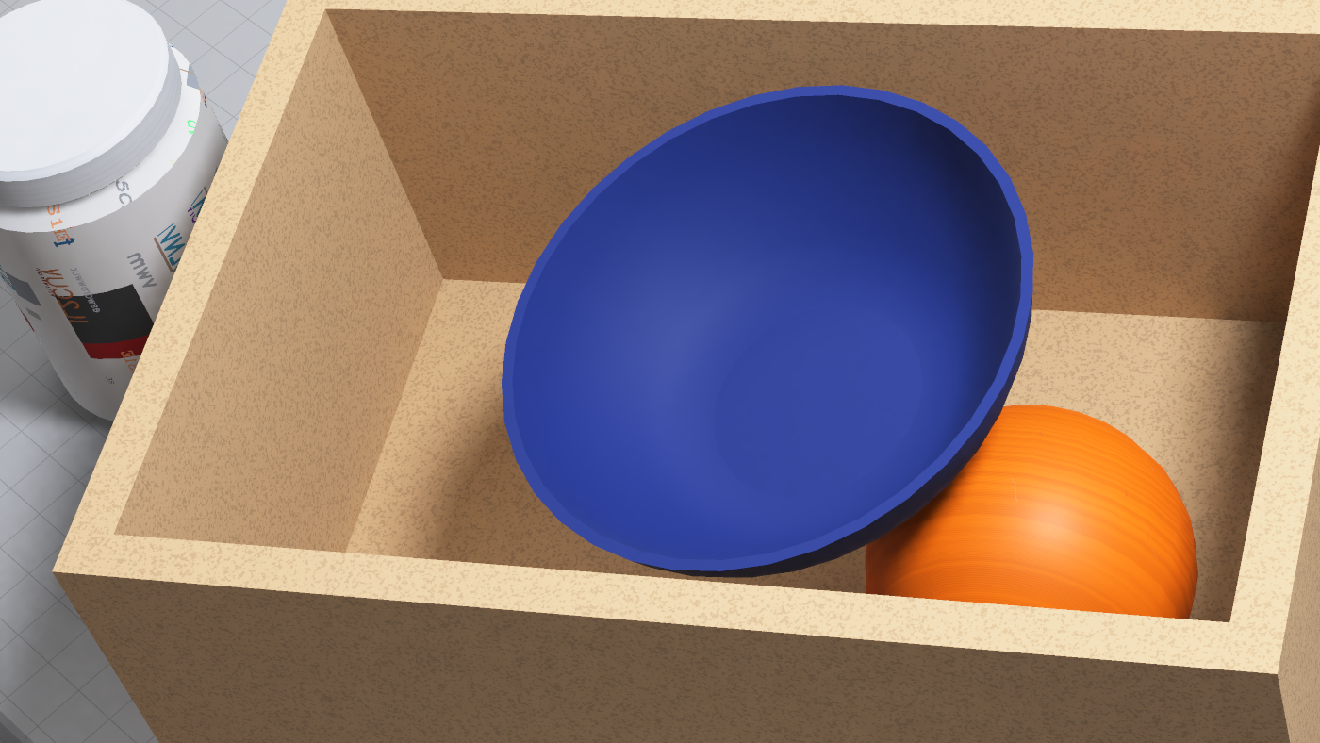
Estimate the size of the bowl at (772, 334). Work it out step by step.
Physical span: about 13.9 cm
Endpoints: (534, 493), (1009, 177)
Span in the image = sqrt((1009 - 534)^2 + (493 - 177)^2) = 571 px
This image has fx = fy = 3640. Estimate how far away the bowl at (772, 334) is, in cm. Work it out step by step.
Depth = focal length * physical span / span in the image = 3640 * 13.9 / 571 = 88.6 cm
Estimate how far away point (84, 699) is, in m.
1.017
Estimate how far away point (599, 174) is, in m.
1.020
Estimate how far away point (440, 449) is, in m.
1.039
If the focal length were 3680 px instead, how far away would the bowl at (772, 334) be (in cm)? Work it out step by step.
Depth = focal length * physical span / span in the image = 3680 * 13.9 / 571 = 89.6 cm
